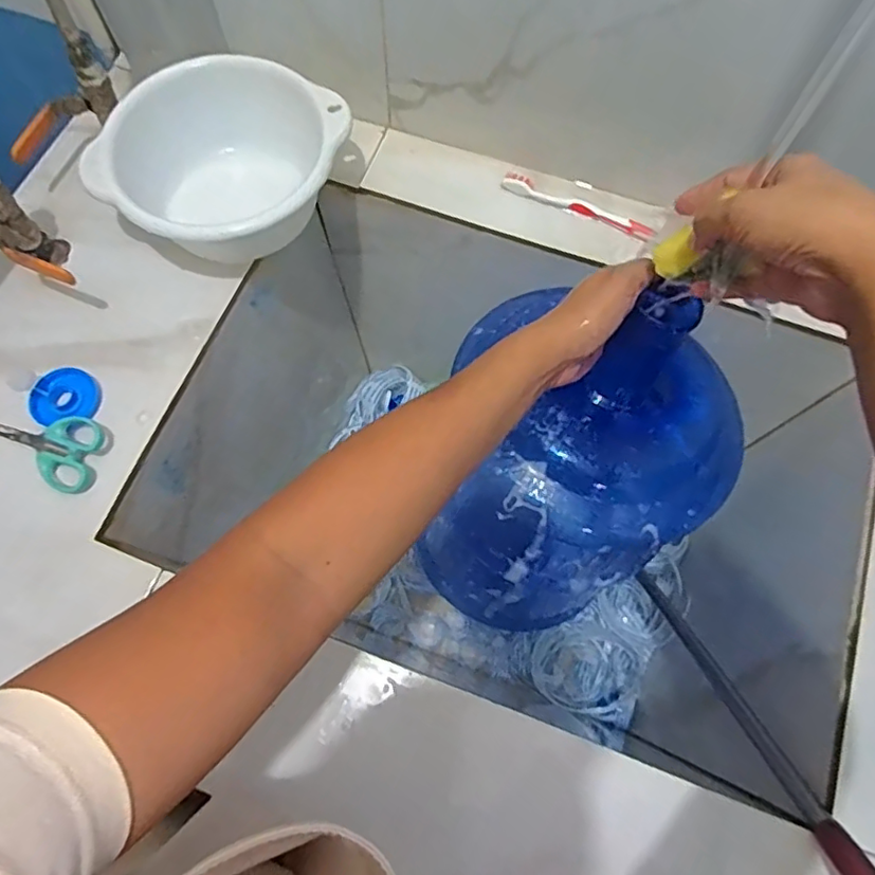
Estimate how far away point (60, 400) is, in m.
0.520
